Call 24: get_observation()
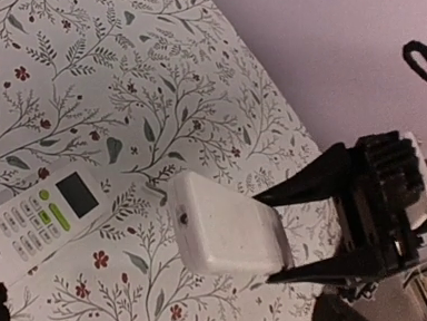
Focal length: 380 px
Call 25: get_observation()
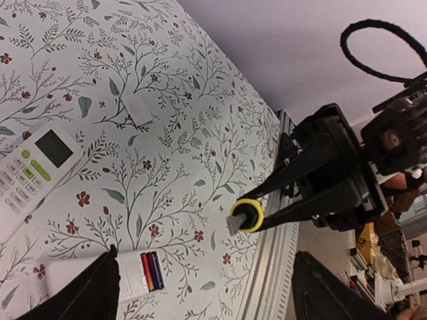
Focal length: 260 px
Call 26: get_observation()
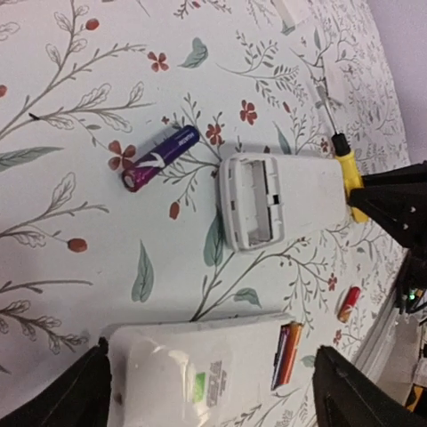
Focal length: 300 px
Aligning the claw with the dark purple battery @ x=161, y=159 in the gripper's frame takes two centimetres to the left and five centimetres up.
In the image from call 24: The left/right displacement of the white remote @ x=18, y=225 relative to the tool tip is eleven centimetres to the left.
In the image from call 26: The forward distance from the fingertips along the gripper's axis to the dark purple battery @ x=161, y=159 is six centimetres.
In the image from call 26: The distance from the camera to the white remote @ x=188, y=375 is twelve centimetres.
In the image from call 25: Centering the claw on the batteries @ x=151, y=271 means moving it six centimetres to the left and sixteen centimetres down.
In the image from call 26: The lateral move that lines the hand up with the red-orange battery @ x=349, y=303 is fourteen centimetres to the right.
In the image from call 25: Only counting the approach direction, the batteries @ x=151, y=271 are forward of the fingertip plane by ten centimetres.
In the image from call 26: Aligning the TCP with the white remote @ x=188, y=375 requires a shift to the left.
